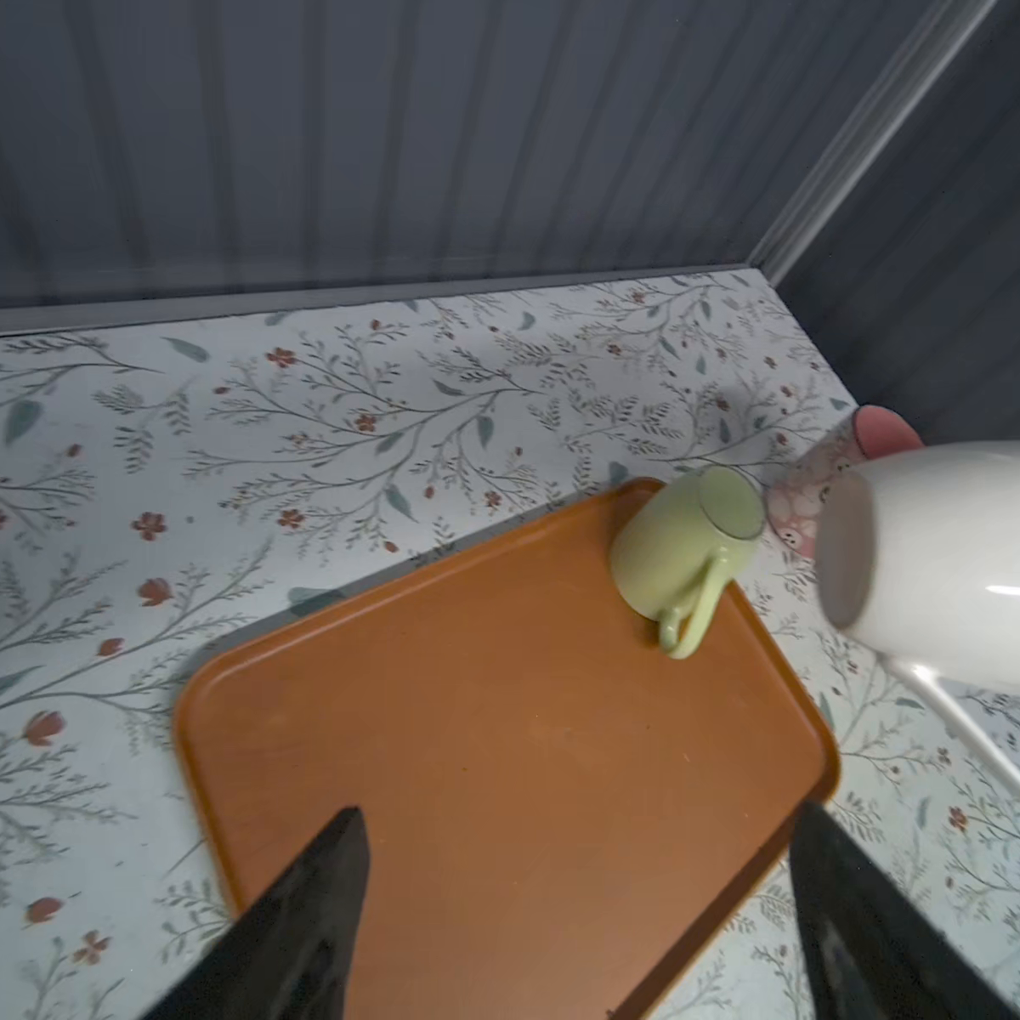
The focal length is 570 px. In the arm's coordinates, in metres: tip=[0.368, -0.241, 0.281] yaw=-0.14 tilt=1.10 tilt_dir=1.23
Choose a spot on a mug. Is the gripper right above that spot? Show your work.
Mug: at (688, 543)
Where the gripper would land: (392, 895)
Gap right in the picture ≈ 0.144 m
Gap up in the picture ≈ 0.180 m
Picture right, in the arm's axes = (cos(yaw), sin(yaw)) = (cos(-0.14), sin(-0.14)) = (0.990, -0.140)
Picture up, in the arm's axes = (-sin(yaw), cos(yaw)) = (0.140, 0.990)
Move = gap right × picture right + gap up × picture up = 0.144 × (0.990, -0.140) + 0.180 × (0.140, 0.990) = (0.168, 0.158) m
New position = tip + move = (0.368, -0.241) + (0.168, 0.158) = (0.536, -0.083) m
Distance to move = √(0.168² + 0.158²) = 0.231 m
Lined up (within 0.02 m)? 0.231 ≥ 0.02, so no
